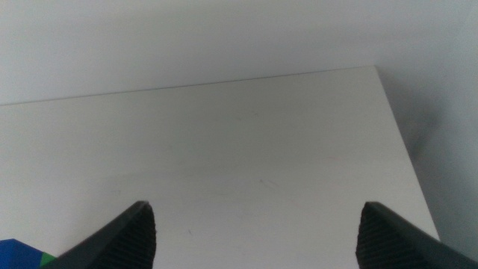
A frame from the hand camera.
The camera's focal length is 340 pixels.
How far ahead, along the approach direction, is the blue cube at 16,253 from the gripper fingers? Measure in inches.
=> The blue cube at 16,253 is 7.8 inches ahead.
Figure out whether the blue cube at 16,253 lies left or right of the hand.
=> I'd say left.
